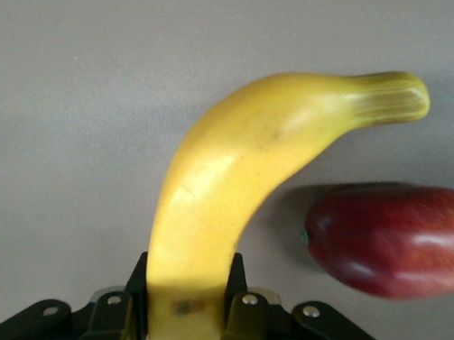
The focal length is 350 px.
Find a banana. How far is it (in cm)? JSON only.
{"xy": [258, 137], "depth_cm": 11.8}
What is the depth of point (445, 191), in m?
0.201
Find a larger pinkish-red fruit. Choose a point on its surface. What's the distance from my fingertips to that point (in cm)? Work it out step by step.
Where the fingertips would meet: at (190, 284), depth ≈ 16.4 cm
Larger pinkish-red fruit: at (399, 241), depth ≈ 18.6 cm
Forward = object depth - fingertip depth = 18.6 - 16.4 = 2.2 cm
Right of the fingertips ≈ 11.0 cm
Down from the fingertips ≈ -1.5 cm
Distance = √(forward² + right² + down²) = √(2.2² + 11.0² + (-1.5)²) = 11.3 cm
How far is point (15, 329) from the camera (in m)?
0.100
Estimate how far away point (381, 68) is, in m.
0.226
